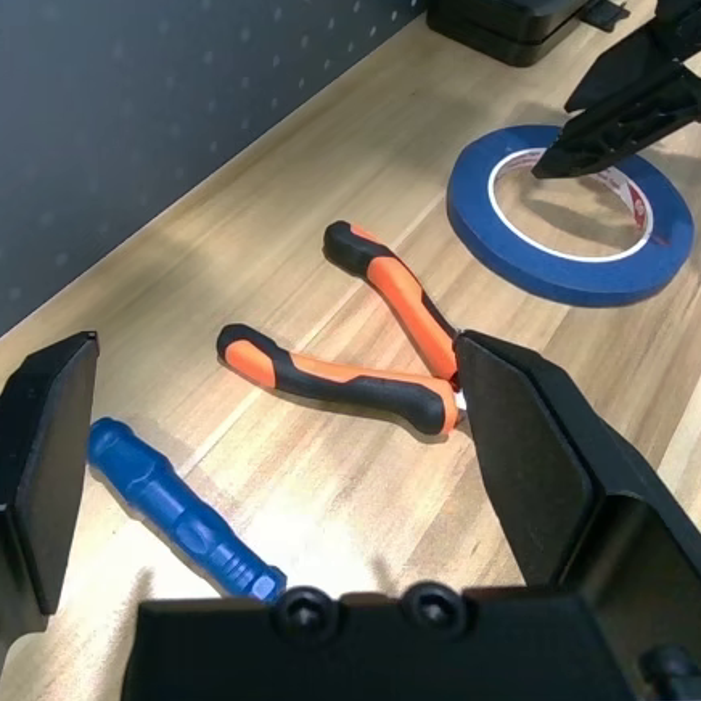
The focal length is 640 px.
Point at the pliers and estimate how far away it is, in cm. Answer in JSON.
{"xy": [430, 402], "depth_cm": 25.0}
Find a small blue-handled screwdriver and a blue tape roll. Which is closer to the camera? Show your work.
Small blue-handled screwdriver: at (134, 467), depth ≈ 22.6 cm
Blue tape roll: at (619, 278), depth ≈ 30.9 cm
Compare the depths: 22.6 < 30.9
Closer: small blue-handled screwdriver
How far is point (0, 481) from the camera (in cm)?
8.1
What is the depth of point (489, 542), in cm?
23.4
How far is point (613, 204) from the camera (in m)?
0.352
